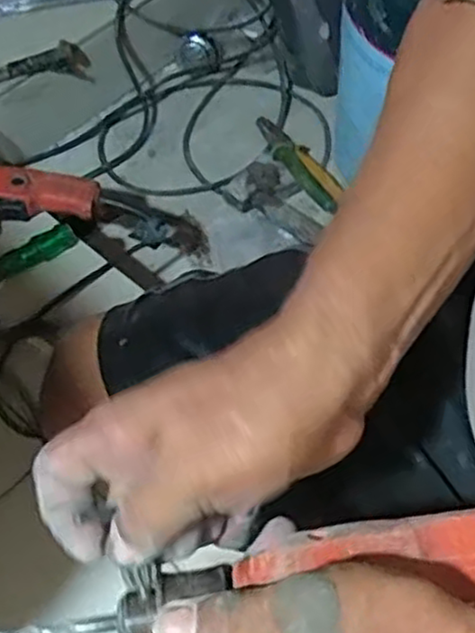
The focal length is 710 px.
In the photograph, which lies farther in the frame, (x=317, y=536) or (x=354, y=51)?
(x=354, y=51)

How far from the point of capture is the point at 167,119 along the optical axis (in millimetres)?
1026

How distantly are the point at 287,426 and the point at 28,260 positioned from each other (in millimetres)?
532

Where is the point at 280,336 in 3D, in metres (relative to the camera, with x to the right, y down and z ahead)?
(0.017, 0.008, 0.278)

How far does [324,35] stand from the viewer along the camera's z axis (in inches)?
38.40

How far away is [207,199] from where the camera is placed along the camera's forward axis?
93.6 cm

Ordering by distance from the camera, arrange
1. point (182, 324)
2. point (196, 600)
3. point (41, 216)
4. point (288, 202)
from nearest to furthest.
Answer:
point (196, 600)
point (182, 324)
point (41, 216)
point (288, 202)

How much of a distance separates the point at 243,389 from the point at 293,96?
2.831 feet

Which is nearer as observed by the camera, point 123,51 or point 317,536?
point 317,536

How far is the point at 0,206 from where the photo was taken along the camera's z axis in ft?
2.44

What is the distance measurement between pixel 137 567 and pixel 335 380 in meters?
0.11

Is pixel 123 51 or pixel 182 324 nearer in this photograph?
pixel 182 324

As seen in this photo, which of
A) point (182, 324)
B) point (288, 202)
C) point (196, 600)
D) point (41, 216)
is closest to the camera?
point (196, 600)

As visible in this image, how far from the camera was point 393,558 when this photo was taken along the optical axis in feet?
0.97

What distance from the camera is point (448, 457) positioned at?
1.372ft

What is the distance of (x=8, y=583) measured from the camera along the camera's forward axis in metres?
0.57

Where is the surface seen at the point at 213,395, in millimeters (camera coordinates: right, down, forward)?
(-9, 30, 270)

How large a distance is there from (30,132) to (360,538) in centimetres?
81.6

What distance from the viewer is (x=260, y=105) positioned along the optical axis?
1038mm

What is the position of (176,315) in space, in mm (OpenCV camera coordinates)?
(-42, -1, 503)

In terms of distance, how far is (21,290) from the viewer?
734mm

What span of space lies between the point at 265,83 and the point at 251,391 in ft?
2.89

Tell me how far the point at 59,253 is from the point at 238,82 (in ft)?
1.52
